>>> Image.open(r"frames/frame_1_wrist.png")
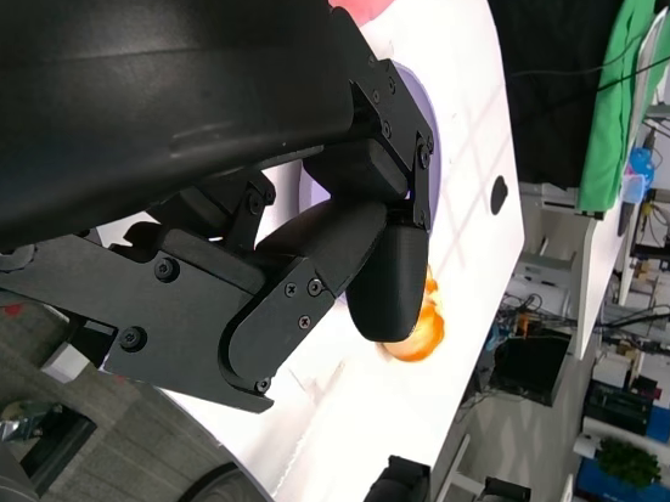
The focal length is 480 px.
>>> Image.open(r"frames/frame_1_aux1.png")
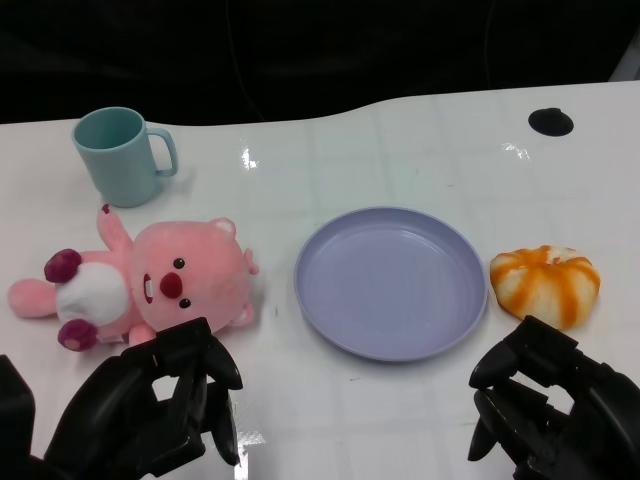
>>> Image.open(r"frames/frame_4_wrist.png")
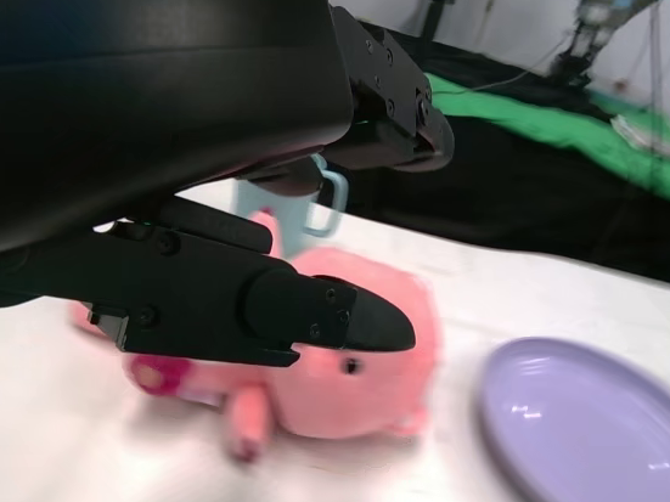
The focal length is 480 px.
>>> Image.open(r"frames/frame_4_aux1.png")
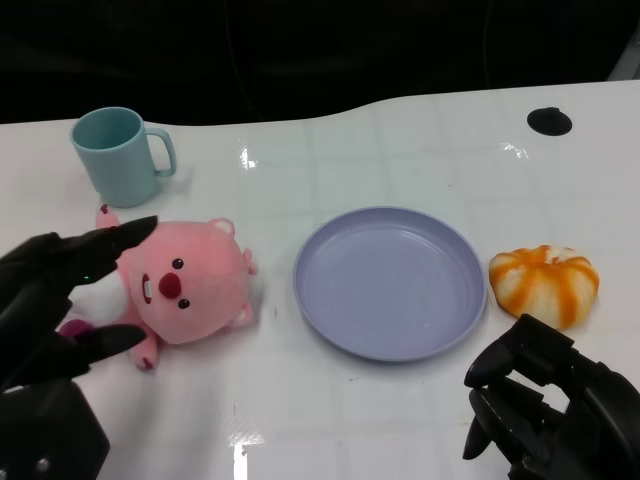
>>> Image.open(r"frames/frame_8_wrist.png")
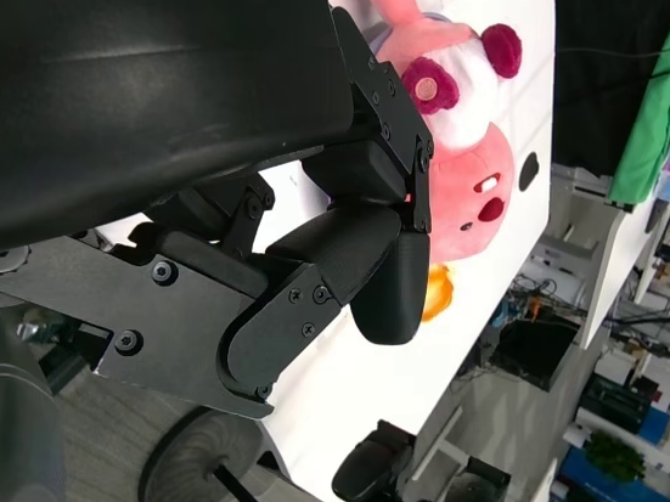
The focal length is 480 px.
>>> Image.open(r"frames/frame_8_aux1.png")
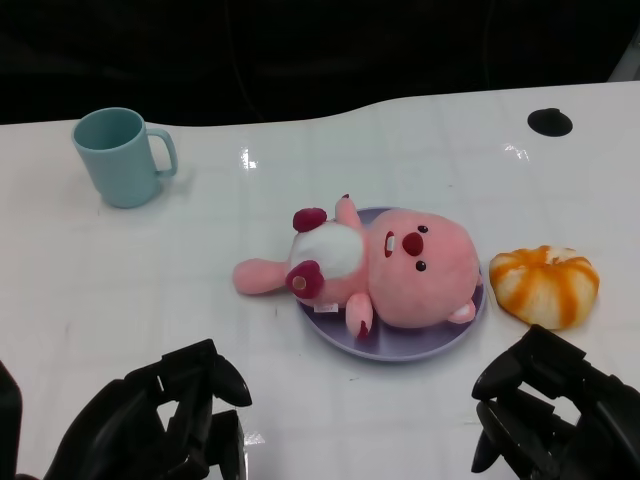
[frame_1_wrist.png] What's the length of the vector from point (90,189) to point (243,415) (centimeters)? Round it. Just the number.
32

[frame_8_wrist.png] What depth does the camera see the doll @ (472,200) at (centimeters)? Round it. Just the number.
34

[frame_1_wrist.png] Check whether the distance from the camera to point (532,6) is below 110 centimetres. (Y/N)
Y

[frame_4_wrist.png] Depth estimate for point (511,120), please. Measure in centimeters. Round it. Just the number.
86

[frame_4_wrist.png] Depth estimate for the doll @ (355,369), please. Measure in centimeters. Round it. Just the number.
26

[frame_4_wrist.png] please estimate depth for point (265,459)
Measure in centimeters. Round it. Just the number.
28

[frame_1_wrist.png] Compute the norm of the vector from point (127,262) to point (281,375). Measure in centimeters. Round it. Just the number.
31

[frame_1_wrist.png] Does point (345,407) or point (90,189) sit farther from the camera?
point (345,407)

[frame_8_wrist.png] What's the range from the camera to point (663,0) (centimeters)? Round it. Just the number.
73

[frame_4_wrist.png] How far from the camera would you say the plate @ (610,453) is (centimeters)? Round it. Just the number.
35

